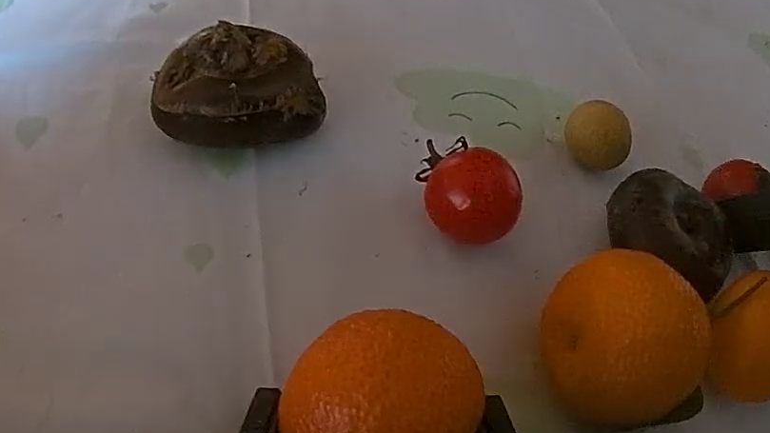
Flicking between left and right images of a stereo camera here, which would appear to jump more: the dark brown fruit located at column 234, row 87 or the orange located at column 382, row 404?
the orange
If a robot sorting these two by position mixed up its rule and ordered them right-to-left instead of left-to-right, which comes first, the dark brown fruit located at column 234, row 87 or the orange located at column 382, row 404?
the orange
Would denying that the dark brown fruit located at column 234, row 87 is to the right of the red tomato located at column 472, row 198 be a mistake?
no
With only the camera's flash lighting them and equally reflective surfaces, which should I tell someone will look dimmer, the dark brown fruit located at column 234, row 87 or the orange located at column 382, row 404?
the dark brown fruit
Which has less clearance from the photo's bottom edge, the dark brown fruit located at column 234, row 87 or the orange located at column 382, row 404?
the orange
